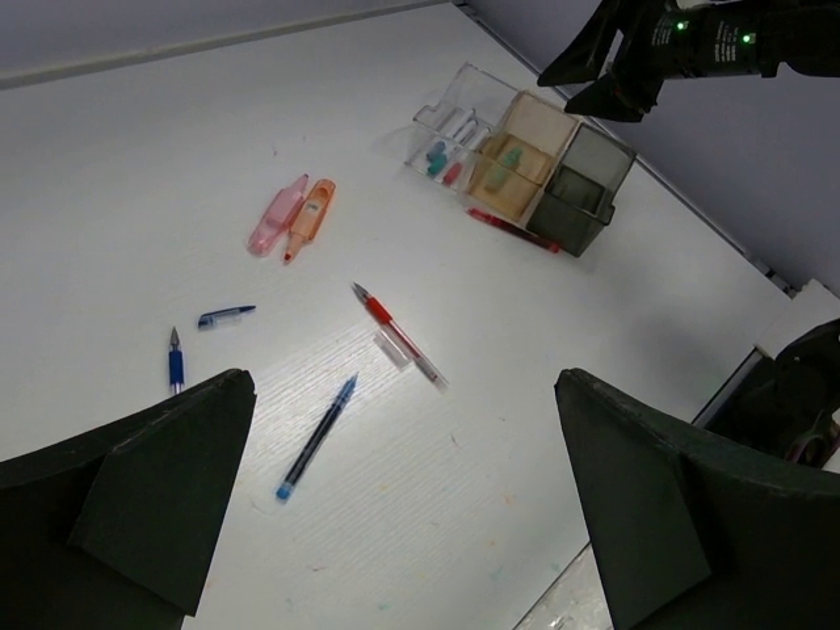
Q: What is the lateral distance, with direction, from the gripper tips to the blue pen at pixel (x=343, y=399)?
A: 62 mm left, roughly.
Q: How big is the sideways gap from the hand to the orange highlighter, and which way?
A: 110 mm left, roughly.
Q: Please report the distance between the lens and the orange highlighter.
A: 516 mm or so.
